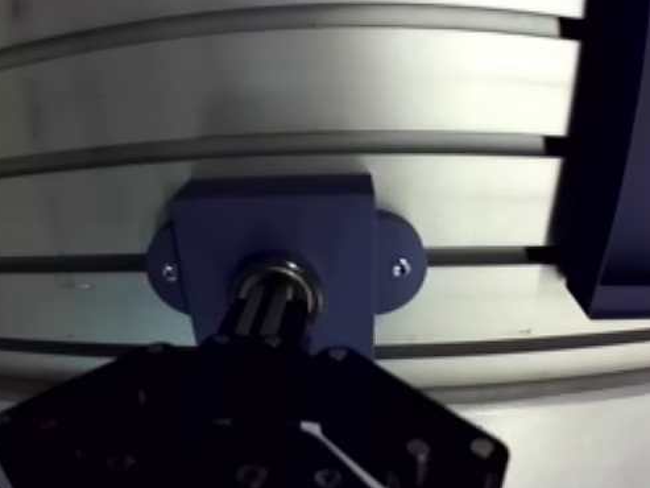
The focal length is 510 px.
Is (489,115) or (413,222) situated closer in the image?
(489,115)

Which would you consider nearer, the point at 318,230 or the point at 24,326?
the point at 318,230

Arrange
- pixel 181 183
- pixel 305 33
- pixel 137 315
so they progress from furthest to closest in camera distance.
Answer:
pixel 137 315 > pixel 181 183 > pixel 305 33

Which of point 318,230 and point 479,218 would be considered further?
point 479,218

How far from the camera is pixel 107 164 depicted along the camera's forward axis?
20.2 cm

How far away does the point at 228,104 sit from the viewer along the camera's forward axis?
7.40 inches

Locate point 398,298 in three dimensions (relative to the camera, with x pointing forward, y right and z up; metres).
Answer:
(0.209, 0.031, -0.023)

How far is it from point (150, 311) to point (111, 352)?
4.2 centimetres

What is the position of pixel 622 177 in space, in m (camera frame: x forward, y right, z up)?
(0.162, 0.109, 0.025)

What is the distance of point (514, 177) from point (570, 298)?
0.230 feet

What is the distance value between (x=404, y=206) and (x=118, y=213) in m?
0.123

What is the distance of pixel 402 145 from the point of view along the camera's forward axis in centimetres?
19.9

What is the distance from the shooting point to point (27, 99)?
0.613 feet

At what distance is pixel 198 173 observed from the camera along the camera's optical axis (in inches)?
7.87

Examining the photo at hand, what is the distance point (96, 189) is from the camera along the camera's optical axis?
0.669 feet

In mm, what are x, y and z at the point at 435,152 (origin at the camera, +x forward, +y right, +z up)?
(196, 44, 37)

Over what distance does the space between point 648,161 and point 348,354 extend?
0.516 ft

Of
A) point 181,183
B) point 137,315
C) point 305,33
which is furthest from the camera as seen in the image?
point 137,315

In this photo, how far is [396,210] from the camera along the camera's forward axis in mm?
205

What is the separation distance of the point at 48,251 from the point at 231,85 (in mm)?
120

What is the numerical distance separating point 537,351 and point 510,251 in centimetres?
5.8

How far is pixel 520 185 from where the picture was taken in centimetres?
19.8

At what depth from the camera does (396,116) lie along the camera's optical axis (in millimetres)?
188
